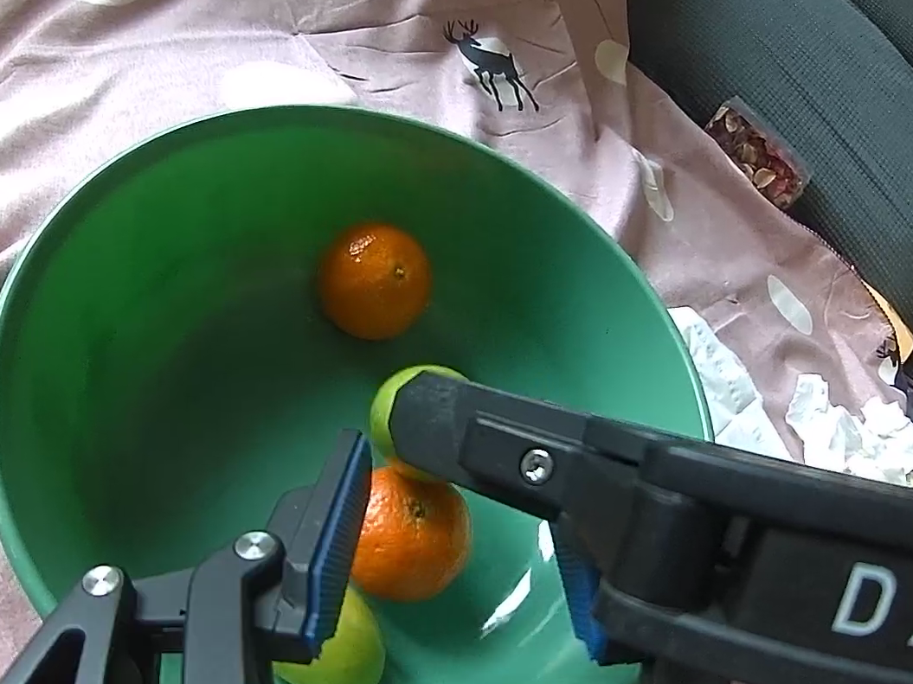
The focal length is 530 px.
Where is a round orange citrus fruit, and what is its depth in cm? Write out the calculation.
Location: (376, 272)
Opposite edges: (374, 223), (374, 339)
Size in the image = 339 - 223 = 116 px
True size ~ 4.4 cm
Depth = focal length * true size / size in the image = 530 * 4.4 / 116 = 20.1 cm
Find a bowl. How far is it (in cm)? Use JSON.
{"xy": [164, 373], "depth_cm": 16.7}
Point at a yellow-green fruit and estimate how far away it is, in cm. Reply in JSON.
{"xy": [347, 667], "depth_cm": 11.5}
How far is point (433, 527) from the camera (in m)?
0.140
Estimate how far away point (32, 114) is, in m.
0.195
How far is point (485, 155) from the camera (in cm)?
19.4
